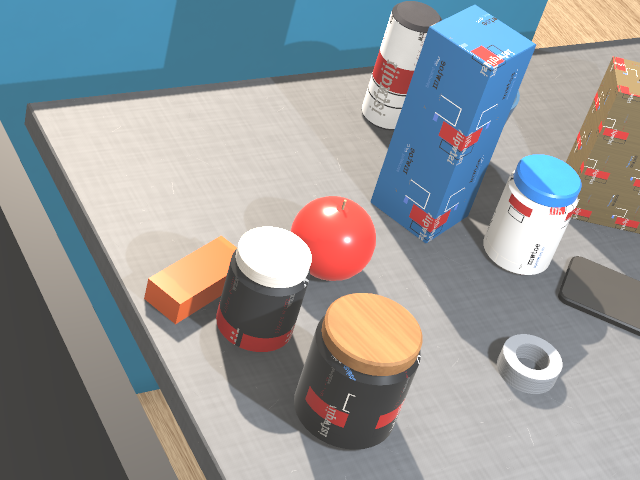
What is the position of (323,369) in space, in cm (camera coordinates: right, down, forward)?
(0.3, 10.3, 113.4)

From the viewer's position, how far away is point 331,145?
1.48 meters

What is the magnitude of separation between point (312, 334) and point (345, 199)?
0.13 meters

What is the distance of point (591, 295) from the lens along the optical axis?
54.55 inches

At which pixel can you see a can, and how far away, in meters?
[397,62], 1.463 meters

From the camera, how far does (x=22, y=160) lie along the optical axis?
5.773 ft

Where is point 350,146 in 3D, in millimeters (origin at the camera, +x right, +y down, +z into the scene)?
(32, -97, 1486)

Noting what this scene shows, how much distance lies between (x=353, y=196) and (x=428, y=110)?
0.14 metres

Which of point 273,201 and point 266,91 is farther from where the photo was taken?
point 266,91

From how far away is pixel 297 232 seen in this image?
1.29 m

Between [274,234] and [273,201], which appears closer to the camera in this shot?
[274,234]

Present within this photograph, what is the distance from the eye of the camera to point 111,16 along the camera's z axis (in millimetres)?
1668

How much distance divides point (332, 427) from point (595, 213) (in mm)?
455

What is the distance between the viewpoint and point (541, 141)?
1574mm

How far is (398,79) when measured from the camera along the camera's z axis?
147.4 cm

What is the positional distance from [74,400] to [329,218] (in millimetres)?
658

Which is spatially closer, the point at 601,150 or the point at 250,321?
the point at 250,321

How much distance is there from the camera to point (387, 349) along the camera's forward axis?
3.691 ft
